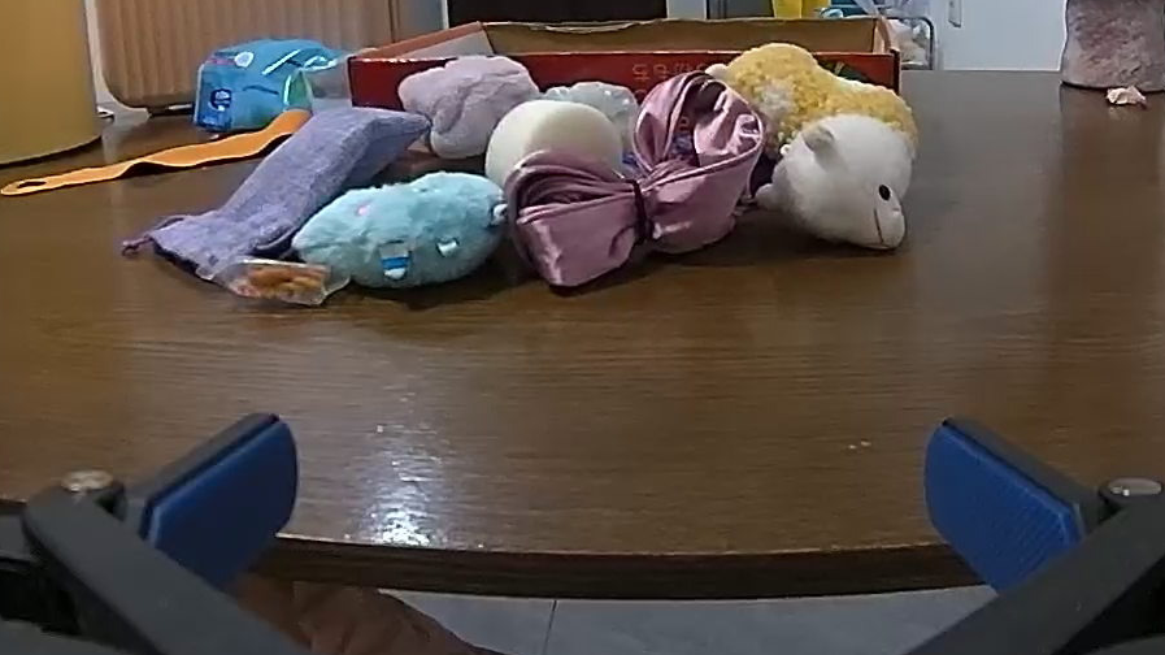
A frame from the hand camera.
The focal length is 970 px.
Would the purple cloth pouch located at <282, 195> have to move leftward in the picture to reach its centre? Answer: no
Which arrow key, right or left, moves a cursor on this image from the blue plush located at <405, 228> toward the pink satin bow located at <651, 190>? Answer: right
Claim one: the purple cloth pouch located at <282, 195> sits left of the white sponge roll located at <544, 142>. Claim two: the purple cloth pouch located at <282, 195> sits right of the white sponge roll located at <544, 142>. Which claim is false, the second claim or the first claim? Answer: the second claim
